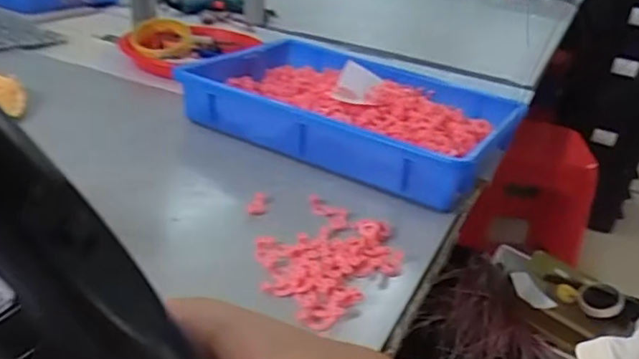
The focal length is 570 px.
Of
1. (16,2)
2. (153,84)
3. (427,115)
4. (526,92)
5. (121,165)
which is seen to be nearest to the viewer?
(121,165)

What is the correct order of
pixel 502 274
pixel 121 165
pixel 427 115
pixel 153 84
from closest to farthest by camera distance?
pixel 121 165
pixel 427 115
pixel 153 84
pixel 502 274

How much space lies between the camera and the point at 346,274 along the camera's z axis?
1.492ft

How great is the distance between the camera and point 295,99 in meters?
0.764

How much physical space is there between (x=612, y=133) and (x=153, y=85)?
205.2 centimetres

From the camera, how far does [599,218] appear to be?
232.9cm

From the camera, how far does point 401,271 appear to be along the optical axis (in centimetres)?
47.2

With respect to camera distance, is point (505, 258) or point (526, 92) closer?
point (526, 92)

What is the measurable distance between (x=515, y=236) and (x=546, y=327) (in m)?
1.014

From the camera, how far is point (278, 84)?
0.787 meters

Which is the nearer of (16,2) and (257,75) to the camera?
(257,75)

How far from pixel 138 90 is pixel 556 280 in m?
0.983

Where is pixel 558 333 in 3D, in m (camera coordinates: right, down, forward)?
(0.500, 0.323, 1.169)

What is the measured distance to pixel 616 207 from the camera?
2.421m

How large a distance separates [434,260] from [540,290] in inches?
32.46

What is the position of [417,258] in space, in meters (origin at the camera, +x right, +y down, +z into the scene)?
(0.084, 0.068, 0.490)

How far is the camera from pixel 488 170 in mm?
640

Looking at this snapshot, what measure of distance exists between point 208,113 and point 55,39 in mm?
462

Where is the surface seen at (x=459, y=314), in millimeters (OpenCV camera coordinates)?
(304, 293, 1225)

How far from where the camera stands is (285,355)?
0.159 metres

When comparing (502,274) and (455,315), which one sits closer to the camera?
(455,315)

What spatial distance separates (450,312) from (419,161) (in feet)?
2.532

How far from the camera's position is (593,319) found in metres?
1.185
